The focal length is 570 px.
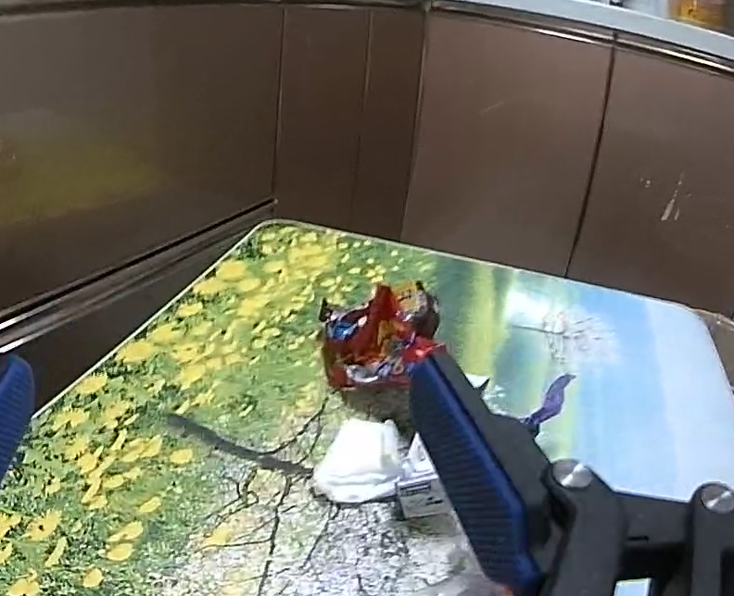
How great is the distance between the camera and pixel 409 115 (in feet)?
4.277

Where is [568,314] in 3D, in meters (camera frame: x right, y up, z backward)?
(0.228, -0.024, -0.615)

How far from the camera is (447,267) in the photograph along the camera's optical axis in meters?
0.677

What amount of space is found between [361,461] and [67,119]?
42.2 centimetres

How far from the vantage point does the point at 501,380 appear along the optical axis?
50.2 centimetres

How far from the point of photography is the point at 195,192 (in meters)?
0.709

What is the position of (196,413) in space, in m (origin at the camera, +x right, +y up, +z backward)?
(-0.125, -0.090, -0.414)

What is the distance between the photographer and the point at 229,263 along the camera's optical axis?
0.621 meters

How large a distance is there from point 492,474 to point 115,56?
57.1 cm

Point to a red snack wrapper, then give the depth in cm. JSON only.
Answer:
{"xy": [374, 334], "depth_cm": 44.6}

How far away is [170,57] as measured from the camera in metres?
0.578

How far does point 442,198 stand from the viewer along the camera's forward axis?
4.610 feet

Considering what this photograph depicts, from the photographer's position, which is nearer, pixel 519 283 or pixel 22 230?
pixel 22 230

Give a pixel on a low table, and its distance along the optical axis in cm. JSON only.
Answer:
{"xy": [138, 459], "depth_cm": 36.1}

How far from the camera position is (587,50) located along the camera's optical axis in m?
1.101

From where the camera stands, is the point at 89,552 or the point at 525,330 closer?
the point at 89,552

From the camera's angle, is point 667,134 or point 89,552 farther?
point 667,134

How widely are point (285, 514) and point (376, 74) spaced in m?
0.929

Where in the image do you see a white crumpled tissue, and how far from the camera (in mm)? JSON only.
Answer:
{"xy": [356, 464], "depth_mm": 378}

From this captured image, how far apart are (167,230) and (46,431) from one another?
1.235 feet
